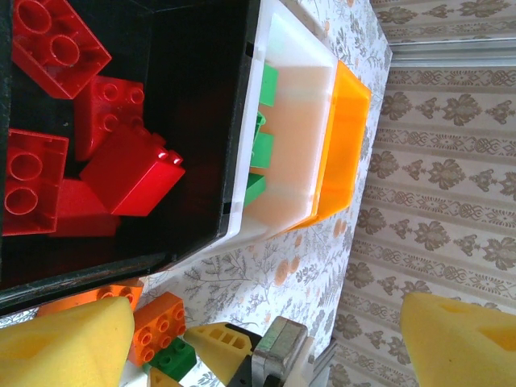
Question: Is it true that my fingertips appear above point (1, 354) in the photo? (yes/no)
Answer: yes

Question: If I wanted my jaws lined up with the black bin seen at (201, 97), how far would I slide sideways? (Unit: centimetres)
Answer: left: 3.6 cm

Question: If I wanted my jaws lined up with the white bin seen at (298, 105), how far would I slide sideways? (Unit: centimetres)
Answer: right: 3.1 cm

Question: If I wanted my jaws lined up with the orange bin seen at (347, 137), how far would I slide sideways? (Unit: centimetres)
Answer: right: 9.9 cm

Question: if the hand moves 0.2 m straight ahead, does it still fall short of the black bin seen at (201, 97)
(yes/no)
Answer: no

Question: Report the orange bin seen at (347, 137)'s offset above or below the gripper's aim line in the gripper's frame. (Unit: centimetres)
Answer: down: 3.0 cm

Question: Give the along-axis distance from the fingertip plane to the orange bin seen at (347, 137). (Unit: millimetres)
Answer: 293 mm

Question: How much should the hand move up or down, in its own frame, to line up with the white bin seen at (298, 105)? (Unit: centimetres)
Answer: up: 2.1 cm

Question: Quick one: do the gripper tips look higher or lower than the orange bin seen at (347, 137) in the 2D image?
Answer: lower

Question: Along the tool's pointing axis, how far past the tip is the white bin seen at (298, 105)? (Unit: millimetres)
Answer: 214 mm

